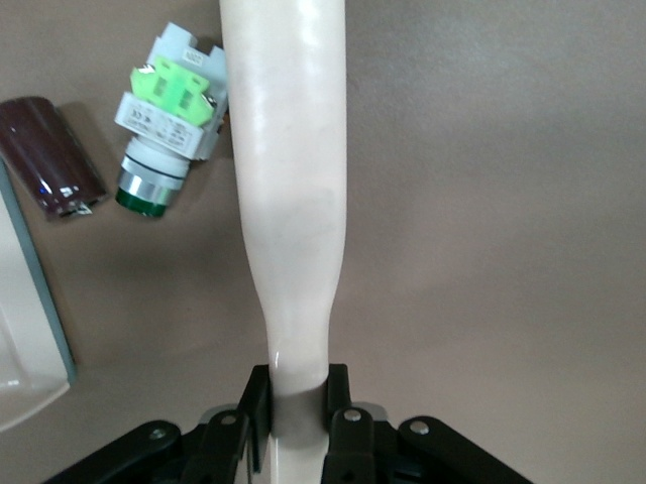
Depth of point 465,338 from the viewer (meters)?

0.222

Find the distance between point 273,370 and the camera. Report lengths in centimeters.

14.4

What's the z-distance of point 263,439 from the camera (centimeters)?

13.6

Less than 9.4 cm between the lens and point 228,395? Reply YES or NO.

NO

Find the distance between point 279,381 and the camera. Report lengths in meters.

0.142

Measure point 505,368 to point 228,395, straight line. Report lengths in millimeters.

163

